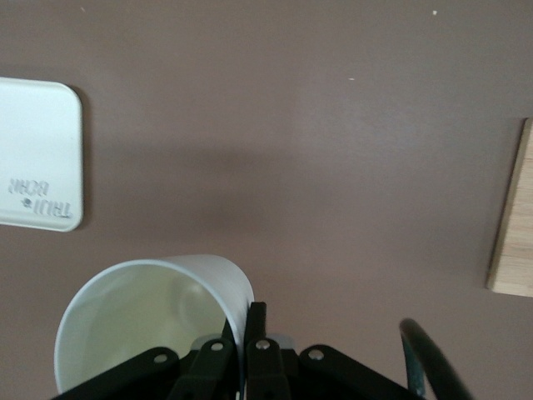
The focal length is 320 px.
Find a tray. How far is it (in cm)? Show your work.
Pixel: (37, 159)
Edge pixels: (42, 81), (42, 228)
Size in the image = 228 - 81 = 147 px
Physical size ~ 22.3 cm
Distance = focal length * physical size / size in the image = 320 * 22.3 / 147 = 48.5 cm
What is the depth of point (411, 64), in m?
0.414
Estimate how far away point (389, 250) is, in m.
0.459
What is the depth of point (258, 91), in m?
0.440
